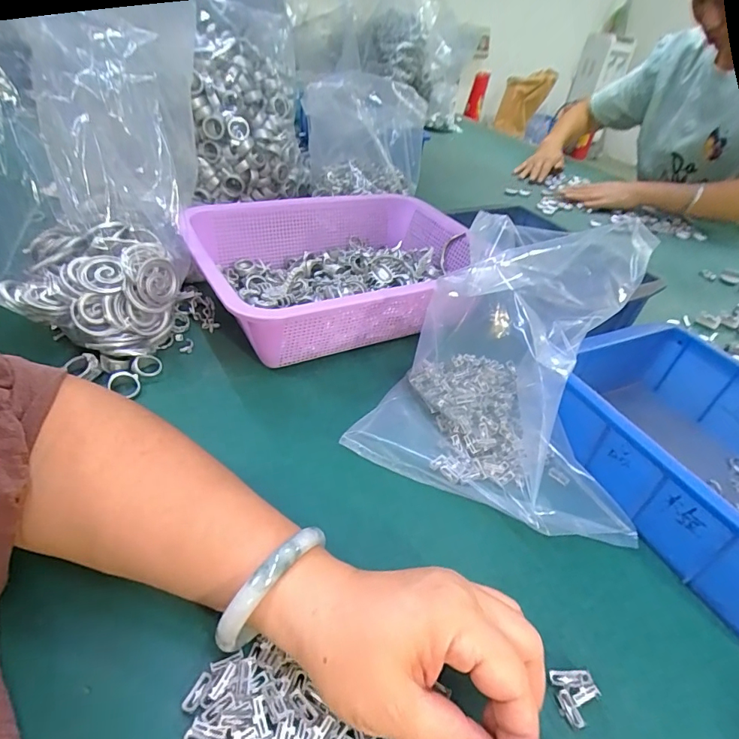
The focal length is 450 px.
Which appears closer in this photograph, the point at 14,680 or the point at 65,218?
the point at 14,680

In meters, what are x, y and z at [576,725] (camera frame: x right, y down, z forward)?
(0.105, 0.180, 0.230)

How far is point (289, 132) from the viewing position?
23.46 inches

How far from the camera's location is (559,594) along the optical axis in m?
0.29

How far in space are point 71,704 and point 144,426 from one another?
0.13 m

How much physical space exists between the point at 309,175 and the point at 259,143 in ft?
0.40

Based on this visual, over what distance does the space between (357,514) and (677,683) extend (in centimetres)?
20.4

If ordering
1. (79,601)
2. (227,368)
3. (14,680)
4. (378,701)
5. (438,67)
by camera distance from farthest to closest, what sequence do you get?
(438,67), (227,368), (79,601), (14,680), (378,701)

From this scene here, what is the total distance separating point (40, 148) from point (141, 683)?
337 mm

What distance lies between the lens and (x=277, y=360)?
1.302ft

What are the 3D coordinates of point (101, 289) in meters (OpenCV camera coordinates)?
(-0.213, -0.063, 0.360)

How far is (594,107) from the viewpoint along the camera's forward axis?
1.08 meters

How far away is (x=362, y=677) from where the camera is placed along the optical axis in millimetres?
179

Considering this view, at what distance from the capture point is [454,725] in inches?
6.98

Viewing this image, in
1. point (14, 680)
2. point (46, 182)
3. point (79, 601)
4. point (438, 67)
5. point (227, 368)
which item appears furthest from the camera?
point (438, 67)

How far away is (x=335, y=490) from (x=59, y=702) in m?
0.18

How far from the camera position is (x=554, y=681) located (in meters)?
0.24

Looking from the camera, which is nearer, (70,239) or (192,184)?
(70,239)

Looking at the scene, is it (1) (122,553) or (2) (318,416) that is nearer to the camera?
(1) (122,553)

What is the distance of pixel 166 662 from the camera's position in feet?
0.75

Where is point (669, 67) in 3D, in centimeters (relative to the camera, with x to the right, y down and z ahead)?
(62.9, -63.2, 95.1)

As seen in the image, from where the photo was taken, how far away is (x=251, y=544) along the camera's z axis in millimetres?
216

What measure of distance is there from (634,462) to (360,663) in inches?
9.40
